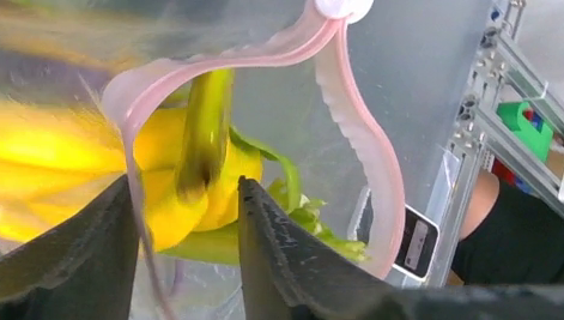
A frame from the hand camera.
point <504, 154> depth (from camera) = 81.8 centimetres.
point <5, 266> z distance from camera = 7.9 centimetres.
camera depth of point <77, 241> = 9.1 centimetres.
